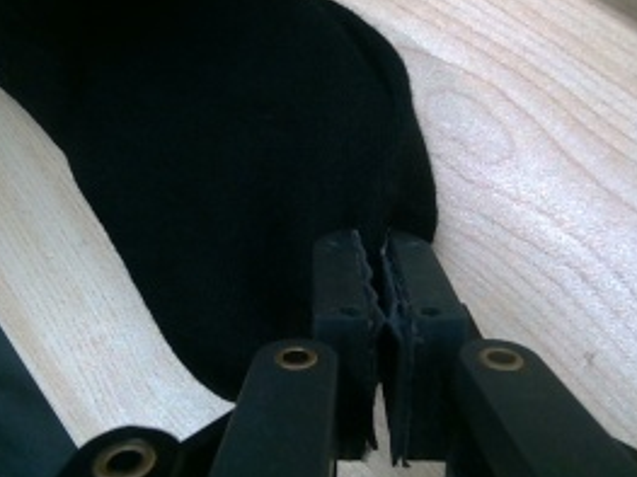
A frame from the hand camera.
Checking: how far is pixel (x=190, y=429) from my camera right now, in centimetres?
about 13.2 centimeters
how far away is pixel (x=599, y=98) from the camera in this shot
I need it in centimetres.
about 11.9 centimeters
Calculate the distance from pixel (x=567, y=42) to pixel (x=190, y=429). I need it in centimetres.
about 13.1 centimeters
the camera and pixel (x=567, y=42) less than 30 centimeters apart?
yes
